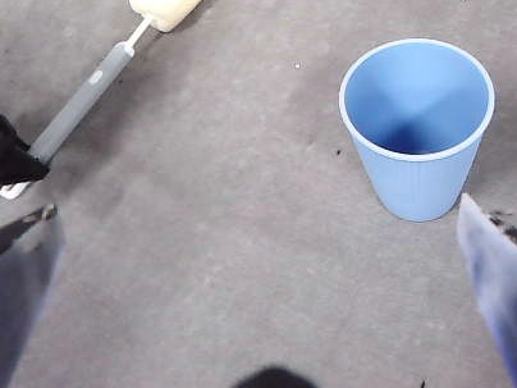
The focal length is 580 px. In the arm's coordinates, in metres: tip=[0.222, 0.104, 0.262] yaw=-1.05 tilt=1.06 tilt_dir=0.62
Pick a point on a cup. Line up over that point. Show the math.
Cup: pixel (416, 97)
Spot straight below the gripper: below the picture
Gap right in the picture ~ 0.068 m
Gap up in the picture ~ 0.174 m
Picture right, in the arm's axes = (cos(yaw), sin(yaw)) = (cos(-1.05), sin(-1.05)) = (0.498, -0.867)
Picture up, in the arm's axes = (-sin(yaw), cos(yaw)) = (0.867, 0.498)
Move = gap right * picture right + gap up * picture up = 0.068 * (0.498, -0.867) + 0.174 * (0.867, 0.498) = (0.185, 0.028) m
New position = tip + move = (0.222, 0.104) + (0.185, 0.028) = (0.407, 0.132) m
Length of the move = sqrt(0.185**2 + 0.028**2) = 0.187 m
Lined up to begin with (within 0.02 m)? 0.187 >= 0.02, so no
